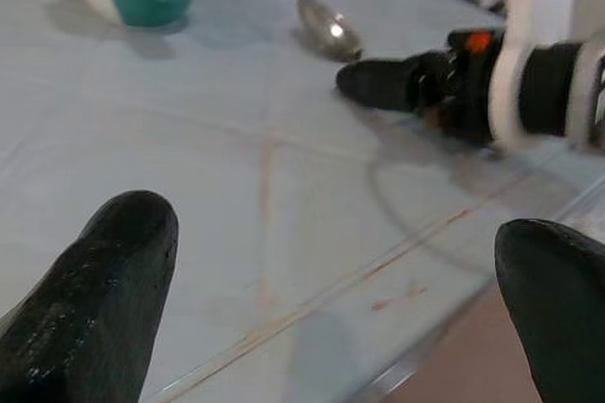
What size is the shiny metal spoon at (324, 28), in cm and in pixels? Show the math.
Physical size ≈ 5.5 cm
Opposite edges: (297, 10), (361, 53)
Size in the image = √((361 − 297)² + (53 − 10)²) = 77 px
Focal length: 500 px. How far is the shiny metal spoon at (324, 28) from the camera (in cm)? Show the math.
Distance = focal length × physical size / size in the image = 500 × 5.5 / 77 = 35.7 cm
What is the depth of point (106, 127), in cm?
24.0
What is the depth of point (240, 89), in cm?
29.1
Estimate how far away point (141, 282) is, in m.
0.077
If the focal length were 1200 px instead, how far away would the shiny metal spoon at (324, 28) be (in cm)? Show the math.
Distance = focal length × physical size / size in the image = 1200 × 5.5 / 77 = 85.7 cm
